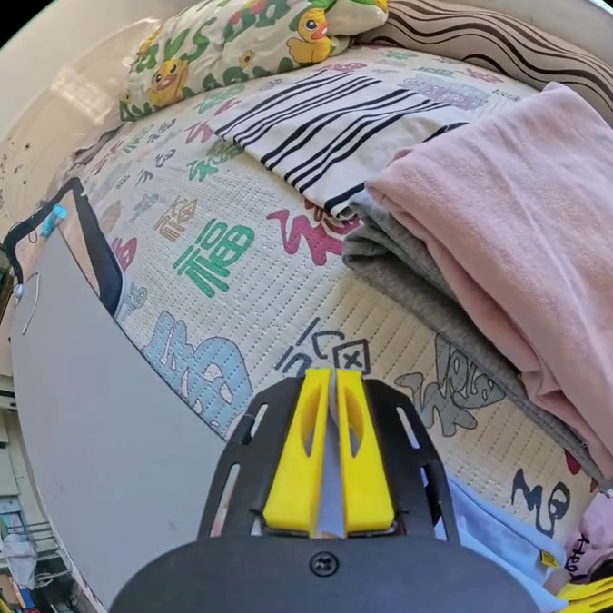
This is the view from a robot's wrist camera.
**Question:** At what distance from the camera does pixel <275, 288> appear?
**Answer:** 10.1 in, roughly.

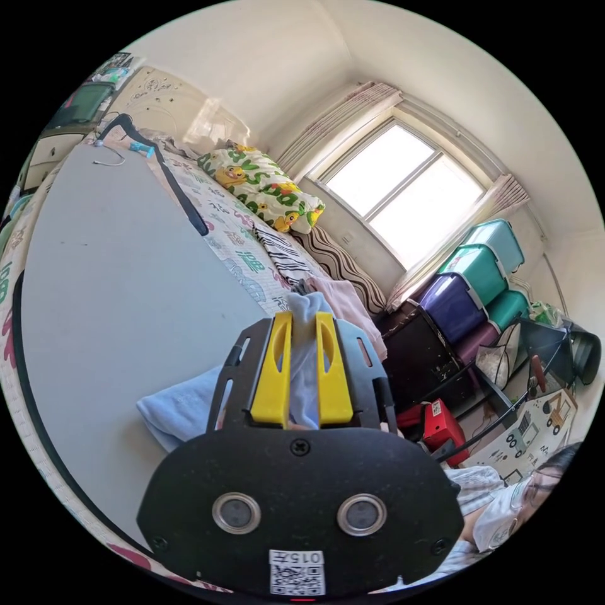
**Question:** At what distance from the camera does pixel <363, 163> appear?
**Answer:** 62.1 in, roughly.

